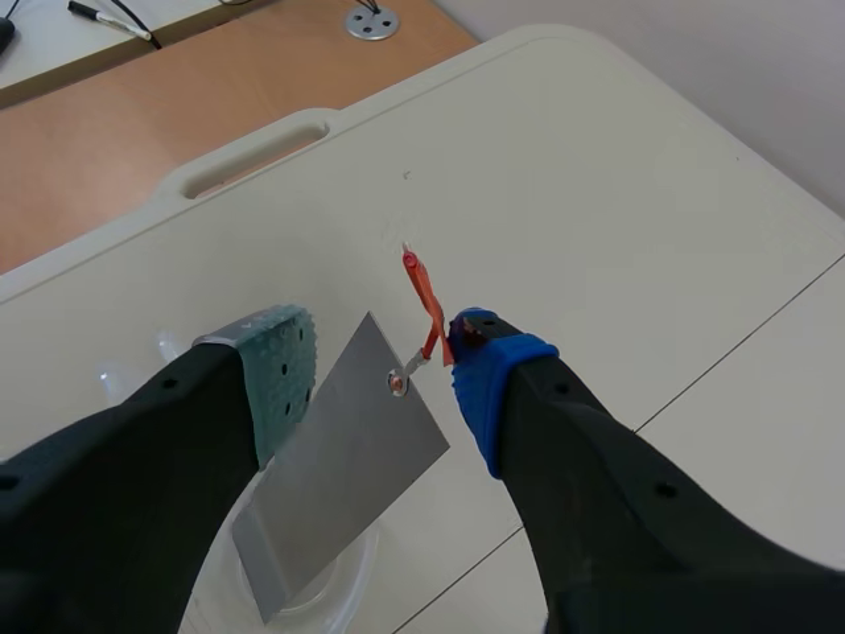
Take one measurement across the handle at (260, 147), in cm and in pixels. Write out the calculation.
True span ~ 13.0 cm
Edge pixels: (157, 196), (339, 111)
Span in the image = sqrt((339 - 157)**2 + (196 - 111)**2) = 201 px
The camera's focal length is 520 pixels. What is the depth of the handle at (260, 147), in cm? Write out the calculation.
Distance = focal length * true span / span in the image = 520 * 13.0 / 201 = 33.6 cm
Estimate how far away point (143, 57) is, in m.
0.69
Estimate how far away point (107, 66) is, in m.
0.69
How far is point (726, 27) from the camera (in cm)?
44.8
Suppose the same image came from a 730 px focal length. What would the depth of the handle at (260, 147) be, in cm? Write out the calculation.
Distance = focal length * true span / span in the image = 730 * 13.0 / 201 = 47.2 cm
